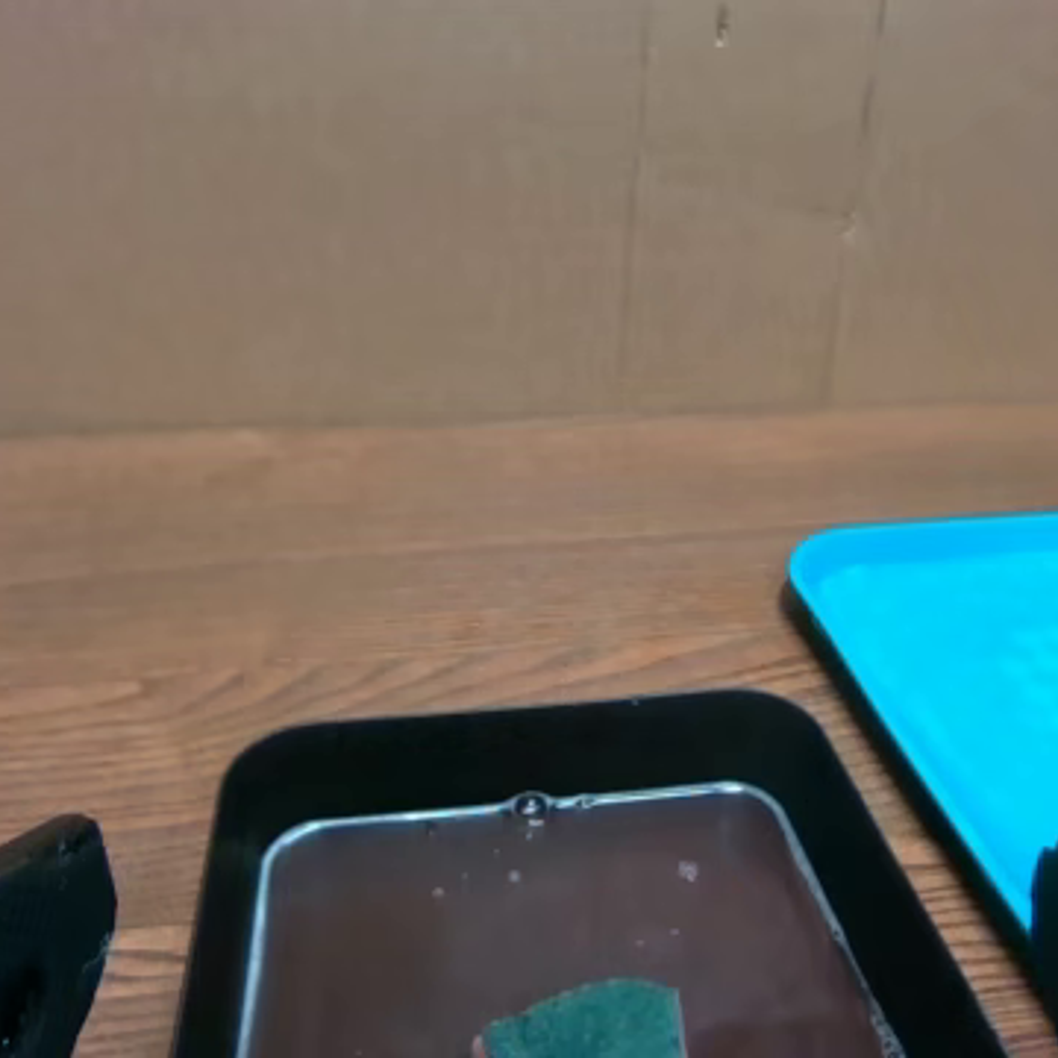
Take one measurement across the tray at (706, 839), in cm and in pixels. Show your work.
True size ≈ 19.7 cm
Edges: (207, 874), (903, 874)
Apparent size = 903 − 207 = 696 px
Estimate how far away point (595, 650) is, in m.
0.41
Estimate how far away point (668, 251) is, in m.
0.60
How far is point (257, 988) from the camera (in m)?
0.26
